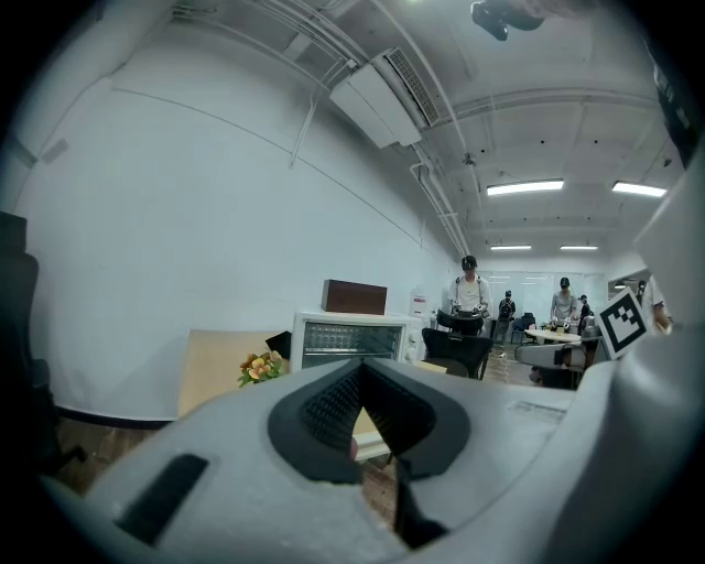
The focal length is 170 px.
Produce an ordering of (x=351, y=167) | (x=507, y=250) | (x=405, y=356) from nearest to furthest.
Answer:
(x=405, y=356)
(x=351, y=167)
(x=507, y=250)

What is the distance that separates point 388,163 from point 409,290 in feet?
6.612

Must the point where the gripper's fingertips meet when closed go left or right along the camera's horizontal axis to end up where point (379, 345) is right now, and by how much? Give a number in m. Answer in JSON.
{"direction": "right", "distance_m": 0.082}

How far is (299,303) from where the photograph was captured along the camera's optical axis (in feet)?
4.161

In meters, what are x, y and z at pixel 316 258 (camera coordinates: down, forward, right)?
(-0.184, 1.386, -0.332)

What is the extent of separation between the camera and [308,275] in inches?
52.58

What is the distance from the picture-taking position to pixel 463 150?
210.0 cm

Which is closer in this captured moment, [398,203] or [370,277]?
[370,277]

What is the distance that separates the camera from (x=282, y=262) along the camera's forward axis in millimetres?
1169

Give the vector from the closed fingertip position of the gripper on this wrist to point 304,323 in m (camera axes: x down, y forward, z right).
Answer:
(0.062, 0.311, -0.143)

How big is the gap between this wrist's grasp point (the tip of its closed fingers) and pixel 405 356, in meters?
0.493

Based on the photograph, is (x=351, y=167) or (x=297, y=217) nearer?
(x=297, y=217)

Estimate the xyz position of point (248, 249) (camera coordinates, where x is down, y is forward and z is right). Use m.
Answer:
(-0.202, 0.984, -0.712)

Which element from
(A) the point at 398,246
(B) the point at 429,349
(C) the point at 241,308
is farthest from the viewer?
(A) the point at 398,246

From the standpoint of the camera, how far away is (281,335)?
2.469 feet

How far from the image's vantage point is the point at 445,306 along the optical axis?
4.109m

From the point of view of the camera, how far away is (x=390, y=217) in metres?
2.217

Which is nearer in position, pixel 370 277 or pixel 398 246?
pixel 370 277

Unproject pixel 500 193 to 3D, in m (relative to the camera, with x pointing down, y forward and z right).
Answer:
(-1.321, 1.881, 2.205)

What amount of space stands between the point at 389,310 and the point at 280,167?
2.017 meters

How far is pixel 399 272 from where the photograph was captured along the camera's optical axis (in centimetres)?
238.7

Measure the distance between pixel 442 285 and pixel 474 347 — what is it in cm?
334.9

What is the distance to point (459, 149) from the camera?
210.2cm

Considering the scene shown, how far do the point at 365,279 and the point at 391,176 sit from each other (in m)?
1.664

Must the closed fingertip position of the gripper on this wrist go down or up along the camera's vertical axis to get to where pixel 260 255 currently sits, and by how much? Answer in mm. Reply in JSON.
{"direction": "up", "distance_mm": 225}

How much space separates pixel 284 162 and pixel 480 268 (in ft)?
20.273

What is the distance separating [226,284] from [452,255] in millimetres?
5480
